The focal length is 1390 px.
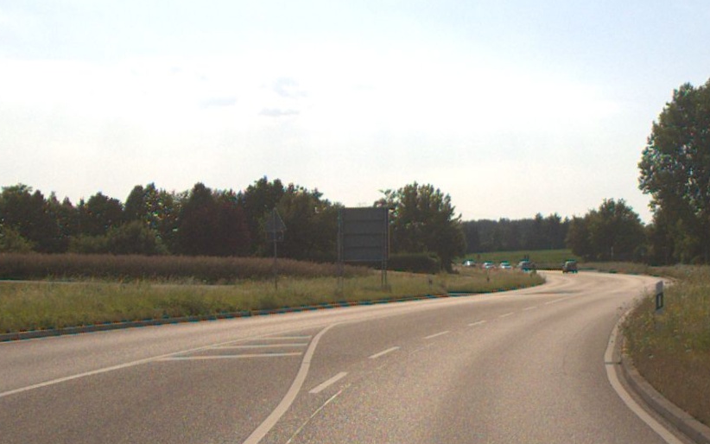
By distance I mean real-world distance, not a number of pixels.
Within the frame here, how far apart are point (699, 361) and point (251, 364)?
6.43 m

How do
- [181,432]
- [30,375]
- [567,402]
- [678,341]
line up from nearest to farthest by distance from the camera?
1. [181,432]
2. [567,402]
3. [30,375]
4. [678,341]

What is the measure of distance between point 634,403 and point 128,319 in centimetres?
1956

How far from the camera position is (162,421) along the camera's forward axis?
13.0m

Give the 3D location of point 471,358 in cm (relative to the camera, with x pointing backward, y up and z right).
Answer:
(-2195, -205, 183)

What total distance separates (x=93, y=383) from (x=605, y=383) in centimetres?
643

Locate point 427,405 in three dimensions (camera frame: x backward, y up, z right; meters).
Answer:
(-14.87, -1.87, 0.77)

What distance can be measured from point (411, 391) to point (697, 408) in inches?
161

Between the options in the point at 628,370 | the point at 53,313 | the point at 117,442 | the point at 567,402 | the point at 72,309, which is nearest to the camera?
the point at 117,442

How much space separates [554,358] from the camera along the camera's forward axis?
21.9 m

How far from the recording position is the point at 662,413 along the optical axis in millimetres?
14304

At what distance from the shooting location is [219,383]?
17233 mm

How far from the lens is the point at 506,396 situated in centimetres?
1589

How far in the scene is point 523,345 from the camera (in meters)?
25.8

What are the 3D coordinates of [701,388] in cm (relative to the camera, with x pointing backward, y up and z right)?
(-1420, -162, 354)

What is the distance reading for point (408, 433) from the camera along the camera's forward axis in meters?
12.5

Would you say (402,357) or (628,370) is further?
(402,357)

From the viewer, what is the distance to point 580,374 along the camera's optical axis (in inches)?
759

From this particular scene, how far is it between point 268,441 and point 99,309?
70.4ft

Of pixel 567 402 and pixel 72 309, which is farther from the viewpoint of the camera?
pixel 72 309

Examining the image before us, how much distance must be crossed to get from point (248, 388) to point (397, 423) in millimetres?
3688

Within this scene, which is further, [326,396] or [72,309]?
[72,309]

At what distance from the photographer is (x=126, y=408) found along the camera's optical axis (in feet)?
46.4
